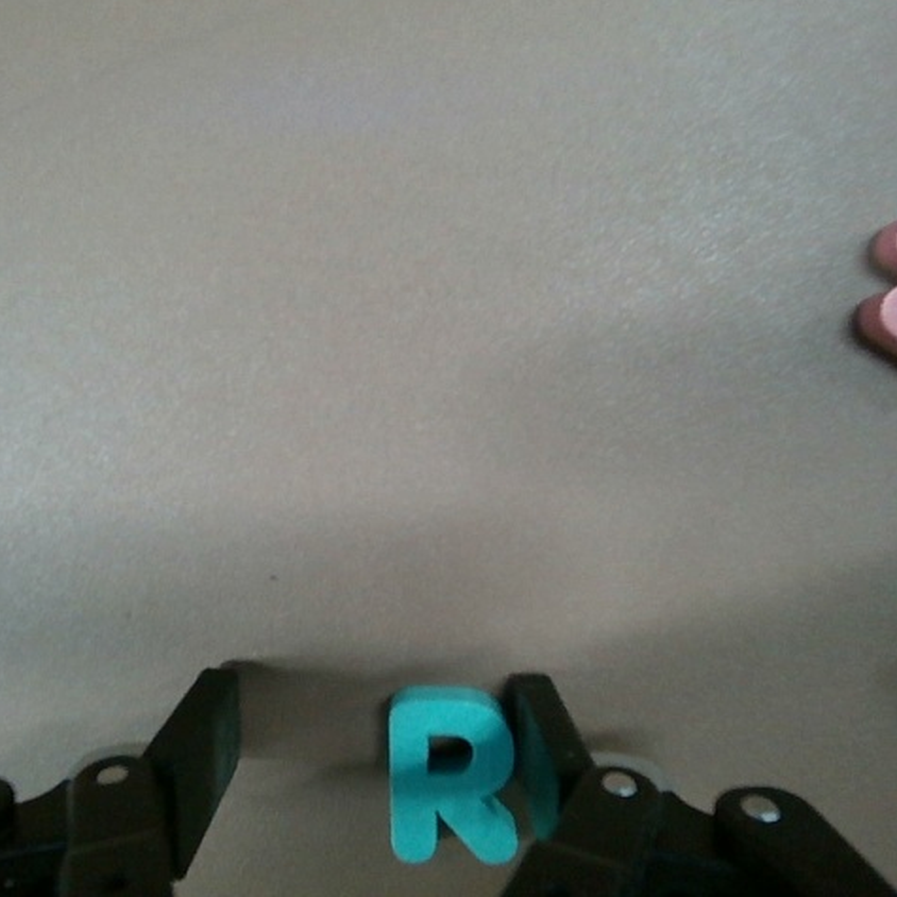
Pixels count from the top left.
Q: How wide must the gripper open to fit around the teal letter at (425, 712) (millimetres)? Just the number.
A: 23
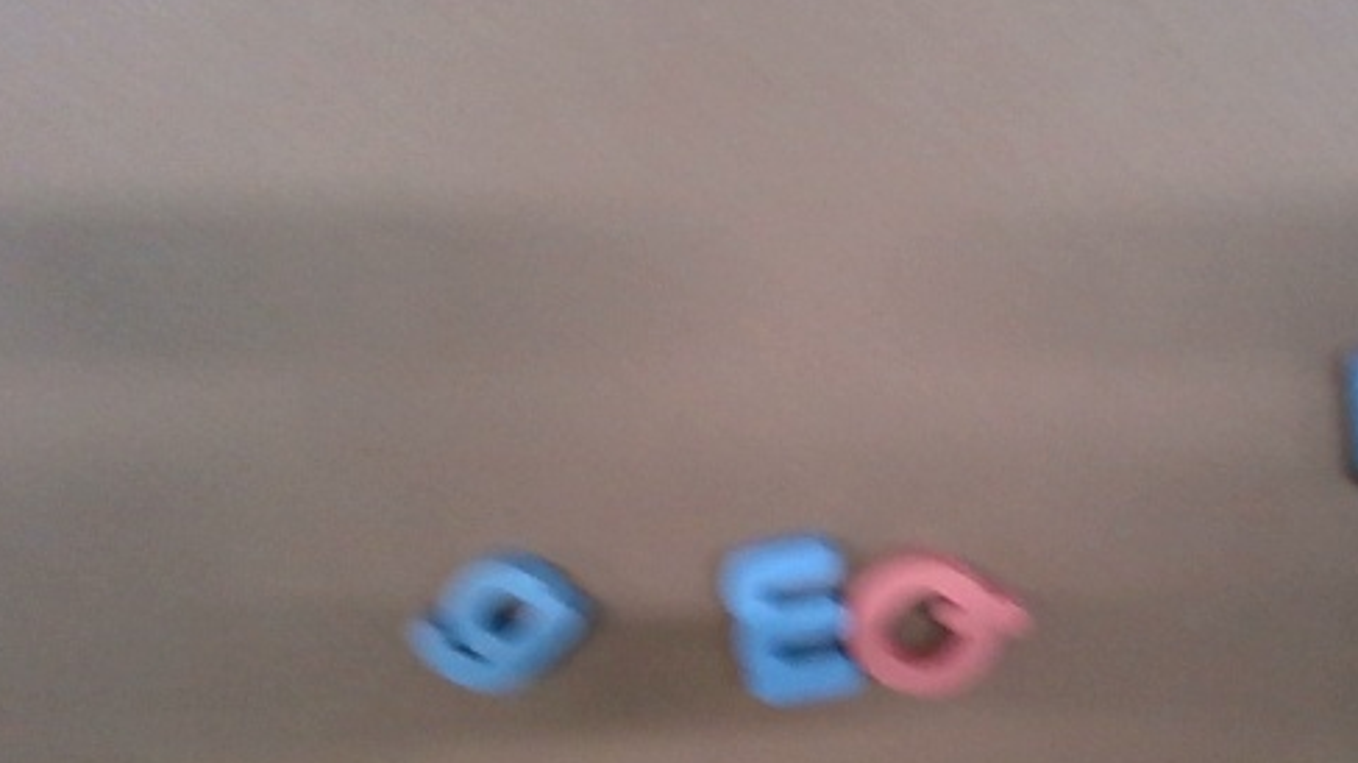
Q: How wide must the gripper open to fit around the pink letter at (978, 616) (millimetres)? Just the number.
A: 35
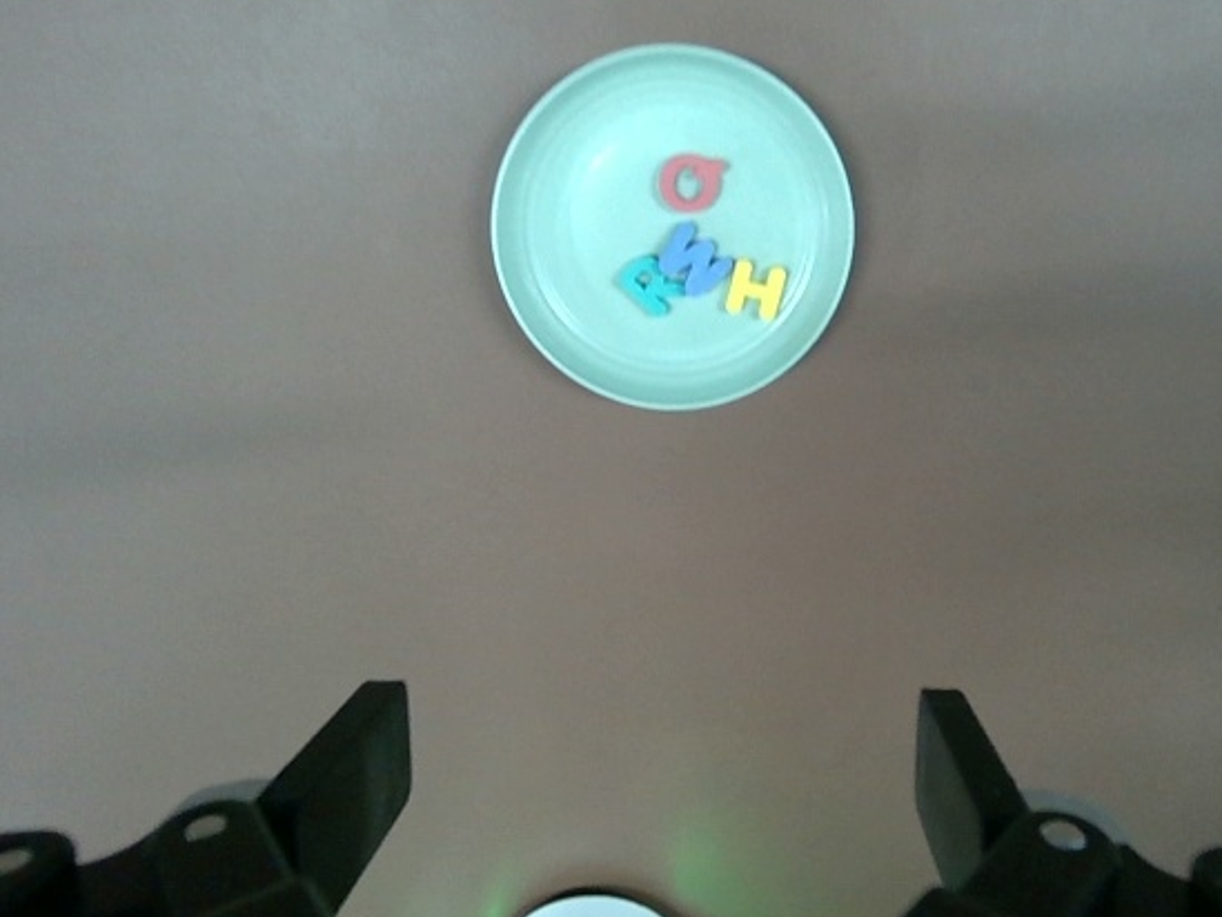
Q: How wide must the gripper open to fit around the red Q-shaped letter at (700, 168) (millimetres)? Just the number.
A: 35
